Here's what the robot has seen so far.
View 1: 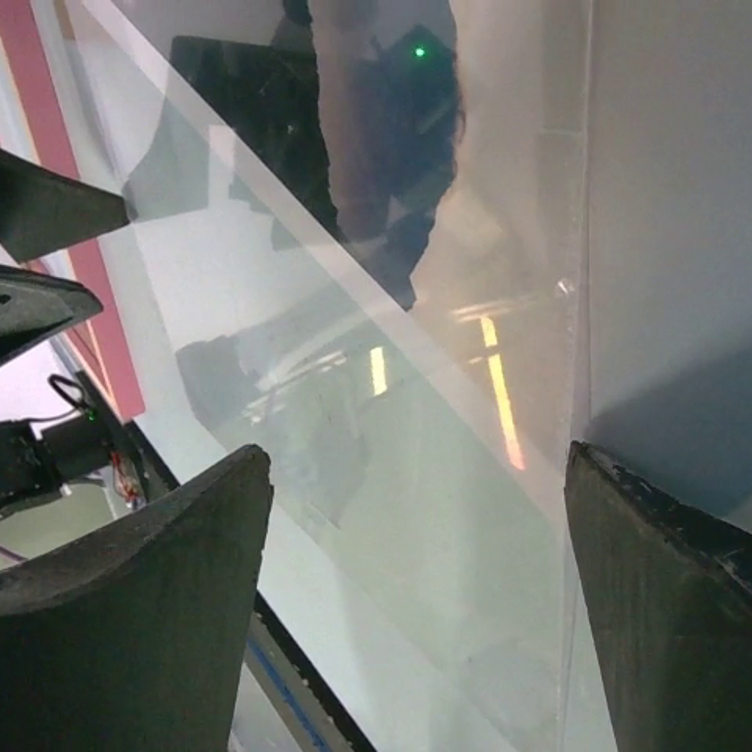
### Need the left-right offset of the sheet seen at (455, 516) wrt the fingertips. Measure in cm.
Right 1.2 centimetres.

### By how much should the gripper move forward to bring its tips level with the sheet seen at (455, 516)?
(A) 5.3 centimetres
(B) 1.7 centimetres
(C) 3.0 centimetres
B

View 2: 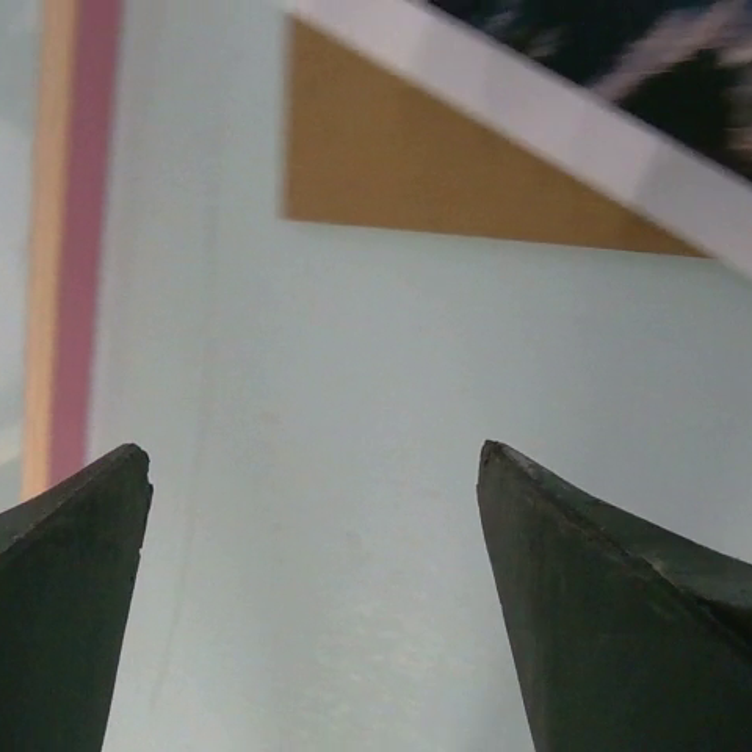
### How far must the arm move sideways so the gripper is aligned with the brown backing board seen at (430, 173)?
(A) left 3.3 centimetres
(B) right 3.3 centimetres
B

